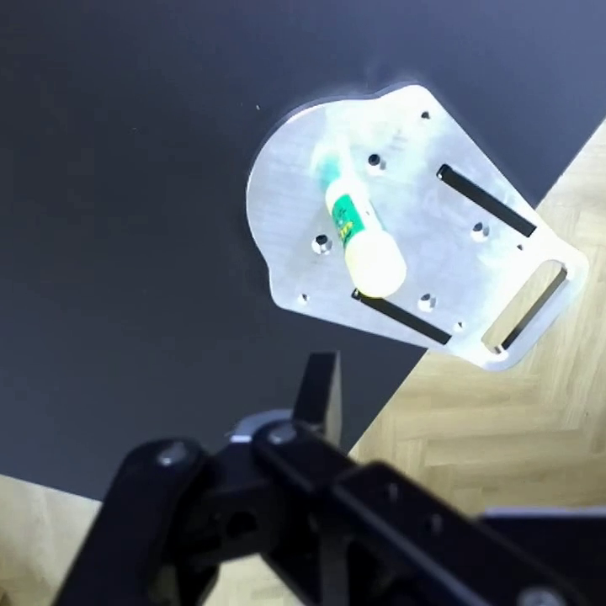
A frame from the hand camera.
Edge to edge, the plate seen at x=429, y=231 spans 17.7 centimetres.
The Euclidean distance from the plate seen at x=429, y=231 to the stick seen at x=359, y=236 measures 11.8 centimetres.
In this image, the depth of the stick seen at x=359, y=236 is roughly 36.1 centimetres.
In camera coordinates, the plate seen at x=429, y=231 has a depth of 46.8 centimetres.
